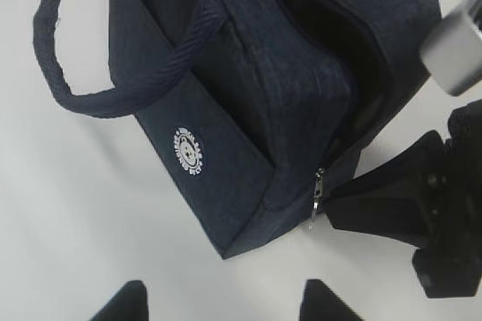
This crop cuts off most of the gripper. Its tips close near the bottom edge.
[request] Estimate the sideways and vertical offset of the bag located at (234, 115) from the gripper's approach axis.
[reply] Right: 0.4cm; up: 3.7cm.
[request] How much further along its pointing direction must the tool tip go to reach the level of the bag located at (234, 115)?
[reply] ~11.0cm.
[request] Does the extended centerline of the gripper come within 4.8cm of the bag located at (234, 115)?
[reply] Yes.
